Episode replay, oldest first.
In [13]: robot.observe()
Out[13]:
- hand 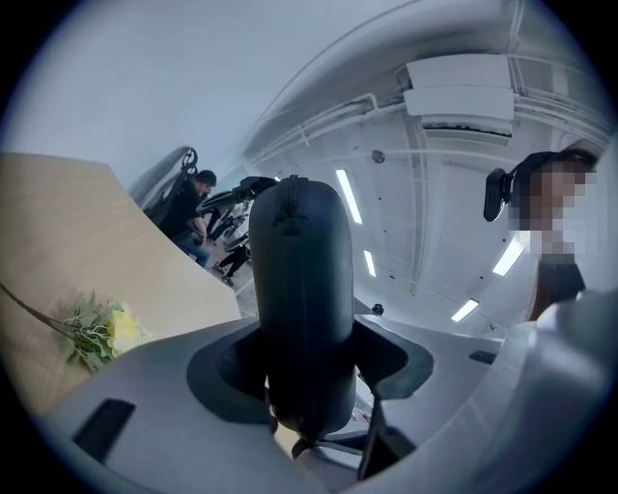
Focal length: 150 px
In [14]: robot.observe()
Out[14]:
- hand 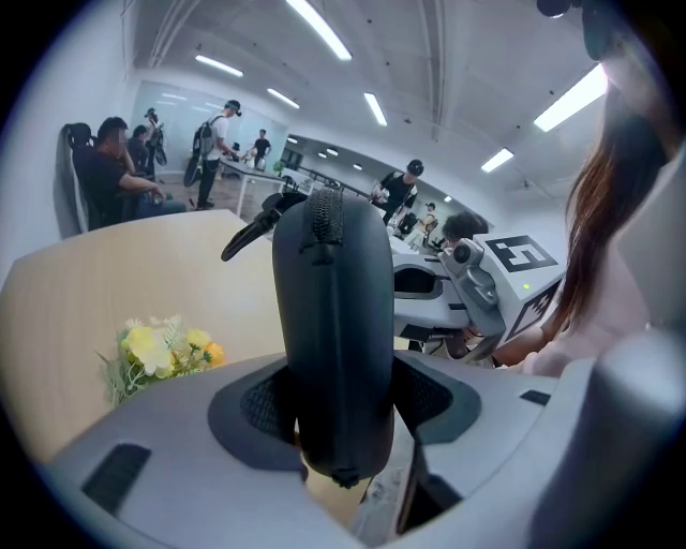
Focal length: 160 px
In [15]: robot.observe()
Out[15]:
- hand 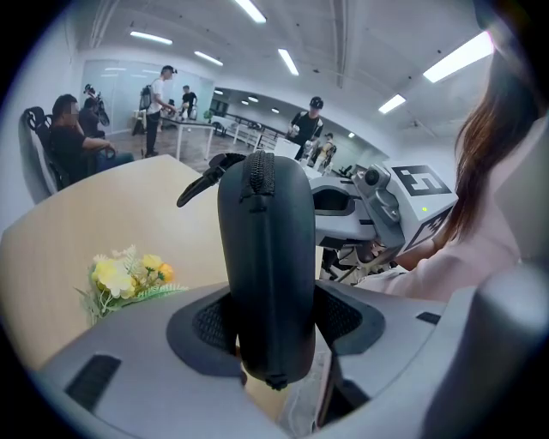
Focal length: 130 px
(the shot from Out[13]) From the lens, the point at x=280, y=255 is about 75 mm away.
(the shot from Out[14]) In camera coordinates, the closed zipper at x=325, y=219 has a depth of 72 mm.
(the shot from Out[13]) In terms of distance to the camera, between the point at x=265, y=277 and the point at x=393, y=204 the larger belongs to the point at x=393, y=204.
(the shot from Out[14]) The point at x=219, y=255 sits 432 mm from the camera.
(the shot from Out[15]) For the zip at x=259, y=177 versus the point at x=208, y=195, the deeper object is the point at x=208, y=195.
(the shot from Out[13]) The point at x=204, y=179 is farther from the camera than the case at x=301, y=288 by 1083 mm.
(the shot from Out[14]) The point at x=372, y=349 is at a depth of 75 mm.
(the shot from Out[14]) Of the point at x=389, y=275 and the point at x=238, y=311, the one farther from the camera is the point at x=238, y=311.
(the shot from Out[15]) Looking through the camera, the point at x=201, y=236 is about 339 mm away.
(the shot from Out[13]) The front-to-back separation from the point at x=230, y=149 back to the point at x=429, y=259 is 598 mm.
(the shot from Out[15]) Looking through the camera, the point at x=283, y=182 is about 73 mm away.
